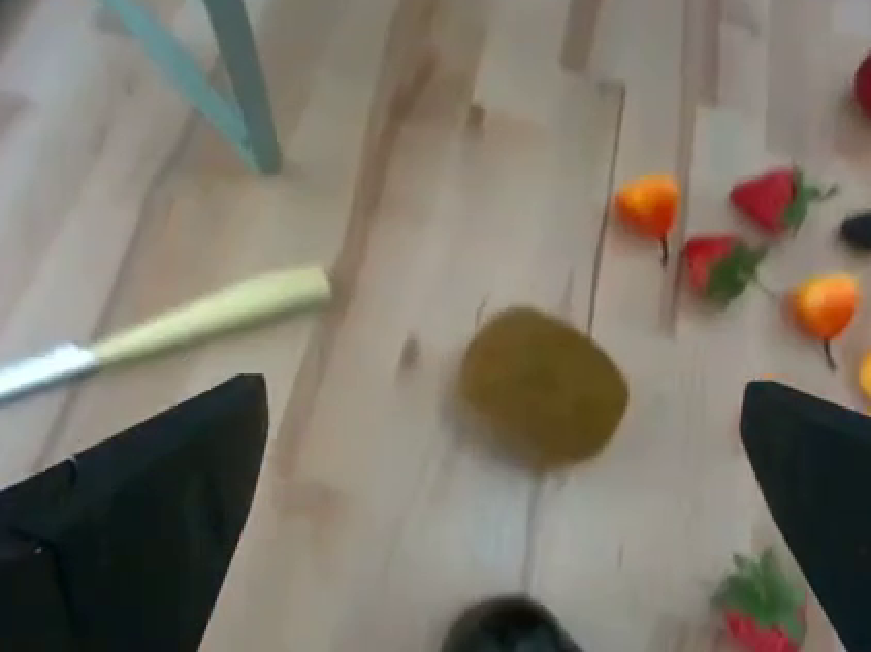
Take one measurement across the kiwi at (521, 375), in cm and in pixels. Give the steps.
True span ~ 7.0 cm
Edges: (472, 343), (612, 437)
Apparent span = sqrt((612 - 472)**2 + (437 - 343)**2) = 169 px
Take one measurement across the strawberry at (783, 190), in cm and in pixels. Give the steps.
True span ~ 3.4 cm
Edges: (753, 220), (802, 173)
Apparent span = sqrt((802 - 753)**2 + (220 - 173)**2) = 68 px
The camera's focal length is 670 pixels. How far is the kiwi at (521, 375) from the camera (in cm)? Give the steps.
Distance from the camera = focal length * true span / apparent span = 670 * 7.0 / 169 = 27.8 cm
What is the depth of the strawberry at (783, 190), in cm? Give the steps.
Distance from the camera = focal length * true span / apparent span = 670 * 3.4 / 68 = 33.5 cm
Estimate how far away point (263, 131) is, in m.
0.319
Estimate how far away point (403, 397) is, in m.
0.309
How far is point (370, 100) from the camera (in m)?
0.375
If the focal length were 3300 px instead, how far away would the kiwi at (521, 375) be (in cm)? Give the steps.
Distance from the camera = focal length * true span / apparent span = 3300 * 7.0 / 169 = 136.7 cm
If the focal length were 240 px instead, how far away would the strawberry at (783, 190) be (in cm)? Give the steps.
Distance from the camera = focal length * true span / apparent span = 240 * 3.4 / 68 = 12.0 cm
